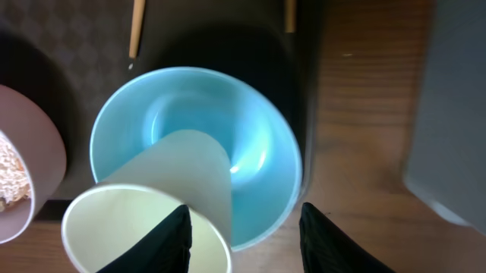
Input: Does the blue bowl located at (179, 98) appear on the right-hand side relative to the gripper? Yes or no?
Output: No
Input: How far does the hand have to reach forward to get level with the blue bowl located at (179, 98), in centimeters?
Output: 8.7
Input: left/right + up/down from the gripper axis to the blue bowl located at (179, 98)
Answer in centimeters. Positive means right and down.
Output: -4.1, -2.6
